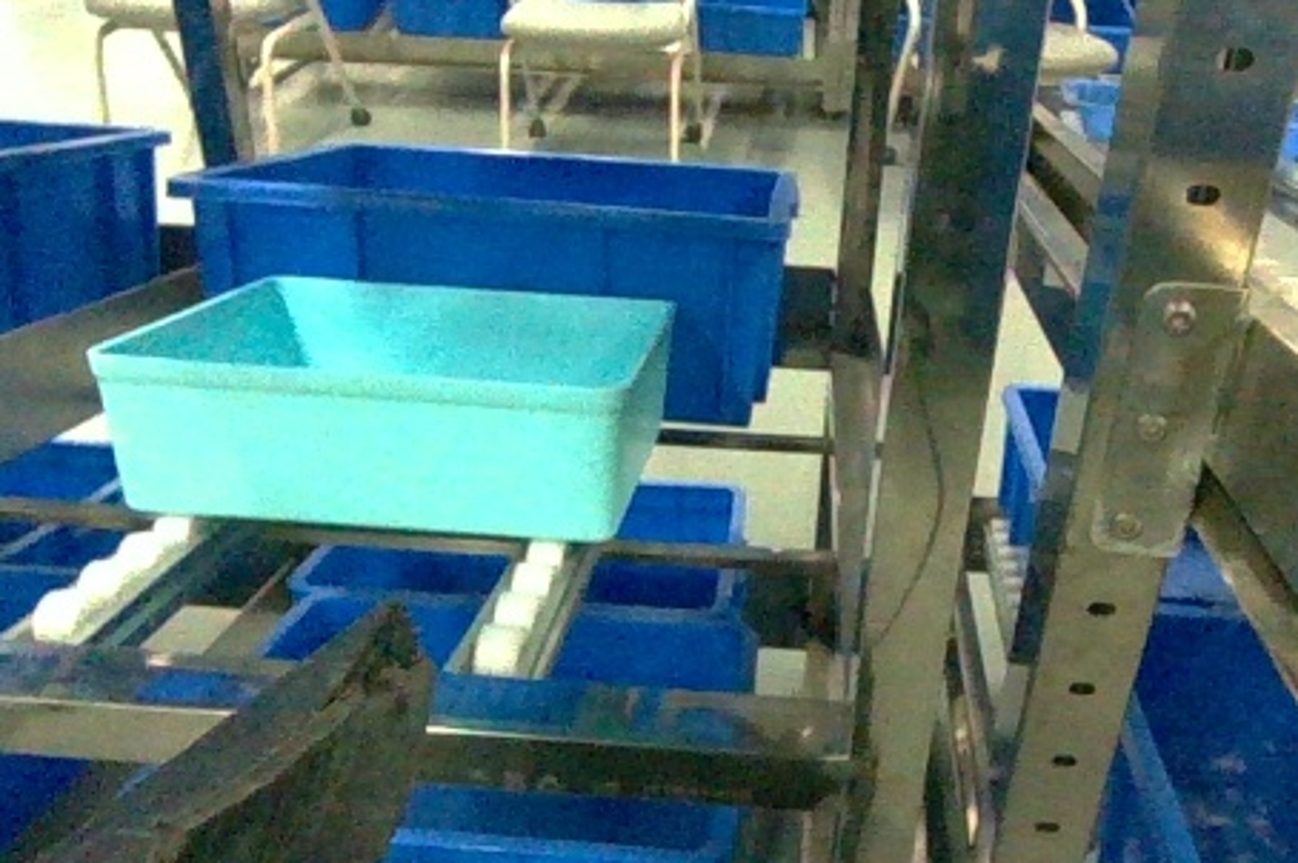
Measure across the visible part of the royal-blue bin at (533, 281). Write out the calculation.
Physical size ≈ 45.0 cm
Edges: (202, 260), (778, 298)
Size in the image = sqrt((778 - 202)^2 + (298 - 260)^2) = 577 px
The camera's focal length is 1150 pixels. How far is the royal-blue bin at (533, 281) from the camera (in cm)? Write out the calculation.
Distance from the camera = focal length * physical size / size in the image = 1150 * 45.0 / 577 = 89.7 cm
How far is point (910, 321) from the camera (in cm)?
41.9
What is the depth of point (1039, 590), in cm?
51.5
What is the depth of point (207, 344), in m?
0.787
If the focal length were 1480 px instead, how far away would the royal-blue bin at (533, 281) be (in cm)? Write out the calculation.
Distance from the camera = focal length * physical size / size in the image = 1480 * 45.0 / 577 = 115.4 cm
